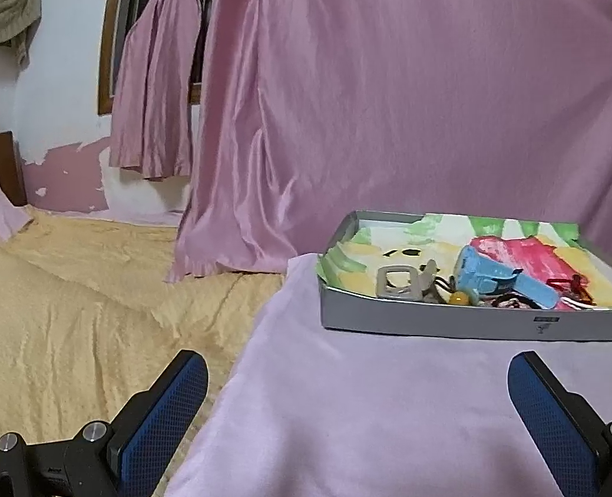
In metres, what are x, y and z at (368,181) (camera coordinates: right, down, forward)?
(0.183, -0.201, 1.054)

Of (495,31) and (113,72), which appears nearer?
(495,31)

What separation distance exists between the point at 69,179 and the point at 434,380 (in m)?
2.068

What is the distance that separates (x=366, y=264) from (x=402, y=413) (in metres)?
0.215

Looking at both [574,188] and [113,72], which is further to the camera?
[113,72]

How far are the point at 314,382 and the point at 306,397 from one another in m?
0.016

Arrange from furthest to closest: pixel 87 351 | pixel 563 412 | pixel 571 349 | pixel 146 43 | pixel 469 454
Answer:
pixel 146 43 > pixel 87 351 > pixel 571 349 > pixel 469 454 > pixel 563 412

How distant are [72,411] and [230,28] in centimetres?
109.7

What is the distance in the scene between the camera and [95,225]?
4.948 ft

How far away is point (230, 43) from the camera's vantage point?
39.78 inches

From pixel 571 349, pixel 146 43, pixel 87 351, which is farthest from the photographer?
pixel 146 43

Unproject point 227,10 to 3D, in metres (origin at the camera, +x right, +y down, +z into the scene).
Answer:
(-0.275, -0.746, 0.953)

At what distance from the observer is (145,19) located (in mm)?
1249

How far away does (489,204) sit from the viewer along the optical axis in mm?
1011

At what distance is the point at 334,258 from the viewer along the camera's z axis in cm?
36.3

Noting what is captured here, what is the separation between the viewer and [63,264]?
1.172 m

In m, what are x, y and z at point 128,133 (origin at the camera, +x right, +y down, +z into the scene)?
(-0.793, -0.494, 1.406)

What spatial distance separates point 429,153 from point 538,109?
0.397 meters

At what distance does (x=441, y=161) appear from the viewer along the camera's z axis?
1.014 metres

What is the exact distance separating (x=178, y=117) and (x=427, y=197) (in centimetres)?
102.2

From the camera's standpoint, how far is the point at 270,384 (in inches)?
8.73

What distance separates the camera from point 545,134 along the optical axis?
2.998 feet
